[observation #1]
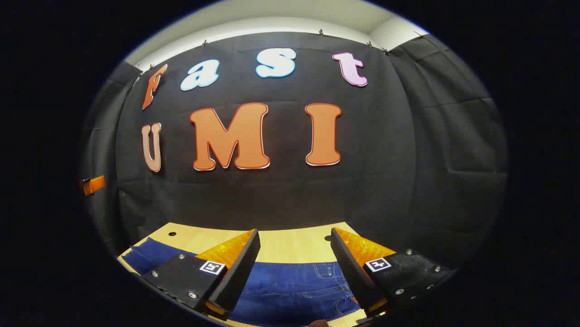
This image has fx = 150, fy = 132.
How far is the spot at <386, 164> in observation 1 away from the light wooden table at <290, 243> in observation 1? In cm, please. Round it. They're about 58 cm apart.
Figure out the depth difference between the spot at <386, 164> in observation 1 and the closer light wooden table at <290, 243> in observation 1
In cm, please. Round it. The gap is 9 cm.
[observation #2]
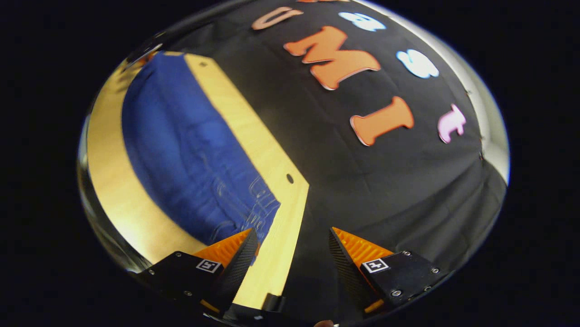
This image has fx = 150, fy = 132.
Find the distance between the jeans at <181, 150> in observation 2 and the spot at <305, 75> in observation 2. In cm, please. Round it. Somewhere around 52 cm.
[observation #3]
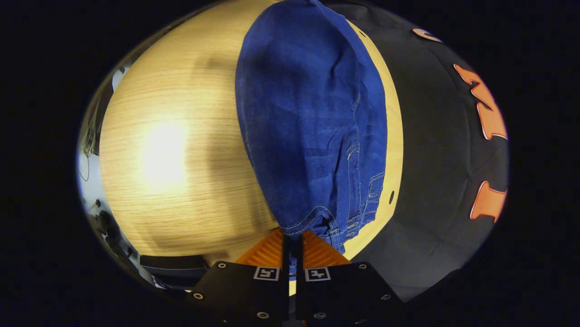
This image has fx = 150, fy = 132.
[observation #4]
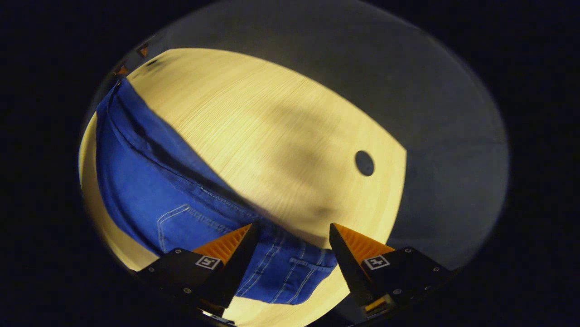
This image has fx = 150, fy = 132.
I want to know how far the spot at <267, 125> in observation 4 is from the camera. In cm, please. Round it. Somewhere near 23 cm.
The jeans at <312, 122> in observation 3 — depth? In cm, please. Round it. Close to 13 cm.
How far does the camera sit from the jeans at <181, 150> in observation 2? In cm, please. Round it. The camera is 24 cm from the jeans at <181, 150> in observation 2.
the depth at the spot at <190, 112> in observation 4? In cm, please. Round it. About 19 cm.
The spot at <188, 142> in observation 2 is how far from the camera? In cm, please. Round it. Roughly 26 cm.
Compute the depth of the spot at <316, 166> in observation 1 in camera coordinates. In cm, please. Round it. It's about 58 cm away.
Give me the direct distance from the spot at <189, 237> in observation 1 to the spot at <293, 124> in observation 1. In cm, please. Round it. Roughly 75 cm in a straight line.
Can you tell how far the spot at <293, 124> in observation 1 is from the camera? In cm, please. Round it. It's roughly 55 cm from the lens.
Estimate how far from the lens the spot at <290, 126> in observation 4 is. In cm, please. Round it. Depth: 24 cm.
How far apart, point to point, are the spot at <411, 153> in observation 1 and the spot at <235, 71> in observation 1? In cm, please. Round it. Looks like 99 cm.
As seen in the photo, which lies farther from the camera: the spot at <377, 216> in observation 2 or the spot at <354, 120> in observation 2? Farther: the spot at <377, 216> in observation 2
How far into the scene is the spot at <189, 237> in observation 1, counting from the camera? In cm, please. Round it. It's 47 cm away.
